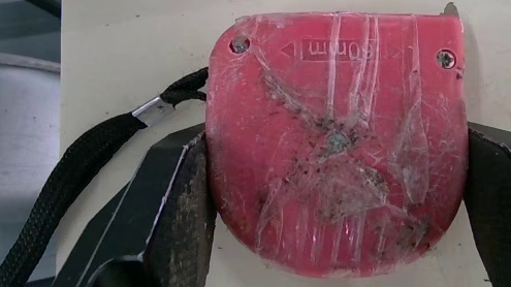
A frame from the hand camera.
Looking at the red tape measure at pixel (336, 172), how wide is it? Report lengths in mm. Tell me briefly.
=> The width of the red tape measure at pixel (336, 172) is 55 mm.
